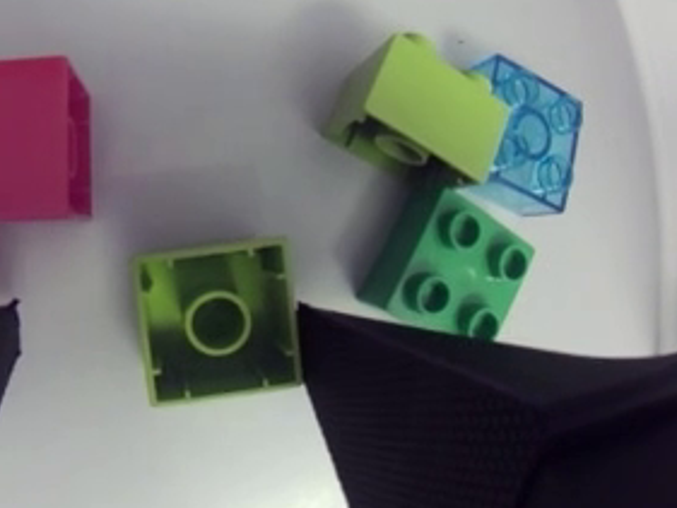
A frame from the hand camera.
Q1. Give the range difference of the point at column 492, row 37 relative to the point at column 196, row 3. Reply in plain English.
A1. The point at column 492, row 37 is farther from the camera than the point at column 196, row 3 by 2.6cm.

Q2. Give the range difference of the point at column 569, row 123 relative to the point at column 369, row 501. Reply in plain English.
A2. The point at column 569, row 123 is farther from the camera than the point at column 369, row 501 by 4.8cm.

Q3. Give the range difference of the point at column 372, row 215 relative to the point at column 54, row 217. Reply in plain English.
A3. The point at column 372, row 215 is farther from the camera than the point at column 54, row 217 by 5.1cm.

